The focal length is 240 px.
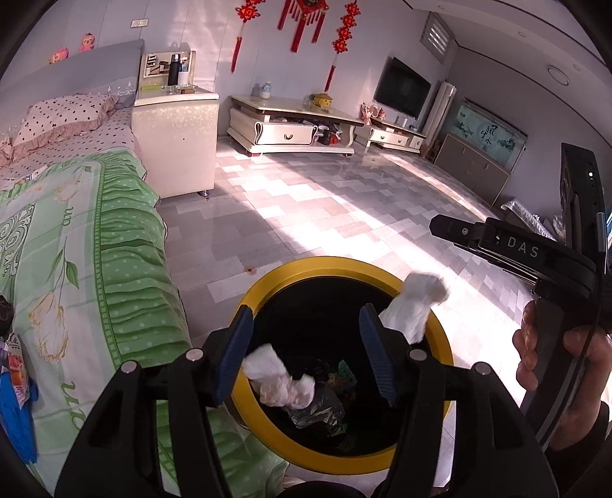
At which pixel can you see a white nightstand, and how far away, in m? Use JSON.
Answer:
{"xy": [176, 142], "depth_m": 0.957}

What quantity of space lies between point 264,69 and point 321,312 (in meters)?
2.533

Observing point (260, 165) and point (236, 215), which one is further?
point (260, 165)

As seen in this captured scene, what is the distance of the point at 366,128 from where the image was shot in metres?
3.083

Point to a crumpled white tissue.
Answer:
[279,383]

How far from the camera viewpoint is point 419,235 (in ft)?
5.298

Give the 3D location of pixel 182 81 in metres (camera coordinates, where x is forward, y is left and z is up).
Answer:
(1.113, 0.838, 1.120)

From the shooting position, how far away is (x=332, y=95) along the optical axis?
8.522ft

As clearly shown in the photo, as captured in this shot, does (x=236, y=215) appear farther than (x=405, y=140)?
No

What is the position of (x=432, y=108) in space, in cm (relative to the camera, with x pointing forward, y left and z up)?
(382.3, -265.4, 298.6)

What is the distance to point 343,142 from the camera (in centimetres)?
249.4

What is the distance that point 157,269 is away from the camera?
298mm

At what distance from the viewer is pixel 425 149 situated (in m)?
4.213

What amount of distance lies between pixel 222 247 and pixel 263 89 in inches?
70.92

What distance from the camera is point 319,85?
7.836 ft

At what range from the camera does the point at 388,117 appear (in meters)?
3.474

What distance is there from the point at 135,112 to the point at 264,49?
1.736m

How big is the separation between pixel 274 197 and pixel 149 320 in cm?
131.4

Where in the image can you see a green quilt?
(77, 268)

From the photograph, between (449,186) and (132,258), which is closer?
(132,258)

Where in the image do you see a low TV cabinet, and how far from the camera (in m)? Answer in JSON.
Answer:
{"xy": [291, 126], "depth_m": 1.863}
